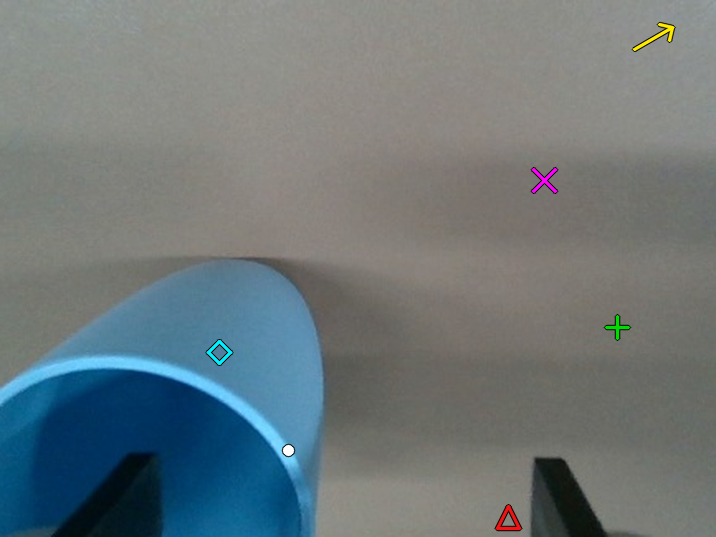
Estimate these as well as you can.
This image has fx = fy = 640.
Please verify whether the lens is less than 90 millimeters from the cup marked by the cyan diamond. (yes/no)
no

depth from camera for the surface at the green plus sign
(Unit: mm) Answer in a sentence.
That's 232 millimeters.

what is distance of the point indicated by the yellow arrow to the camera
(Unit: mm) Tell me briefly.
197 millimeters from the camera.

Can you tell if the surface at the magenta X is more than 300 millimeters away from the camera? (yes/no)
no

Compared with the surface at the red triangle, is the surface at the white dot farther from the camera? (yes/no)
no

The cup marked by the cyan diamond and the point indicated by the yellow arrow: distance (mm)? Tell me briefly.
Roughly 172 millimeters in a straight line.

